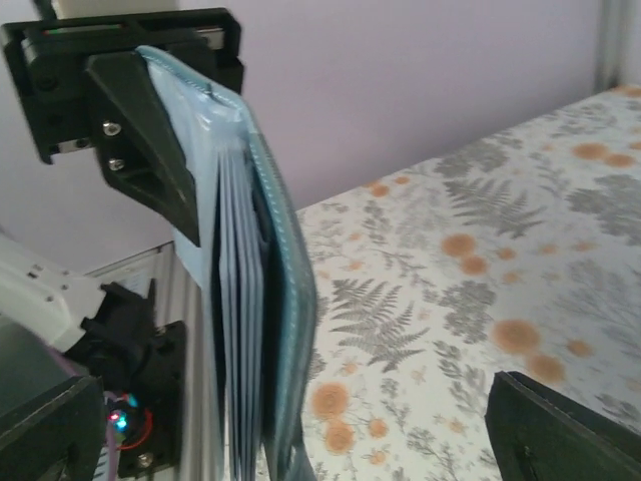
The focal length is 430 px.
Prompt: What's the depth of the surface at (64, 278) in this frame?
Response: 397 mm

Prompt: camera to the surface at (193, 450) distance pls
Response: 440 mm

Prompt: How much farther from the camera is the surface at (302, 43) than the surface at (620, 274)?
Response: 144 mm

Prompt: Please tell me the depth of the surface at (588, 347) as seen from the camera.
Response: 408 mm

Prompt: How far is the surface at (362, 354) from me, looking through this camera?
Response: 472 mm

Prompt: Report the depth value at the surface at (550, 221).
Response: 534 mm

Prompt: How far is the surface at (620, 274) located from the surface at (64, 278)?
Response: 554 mm

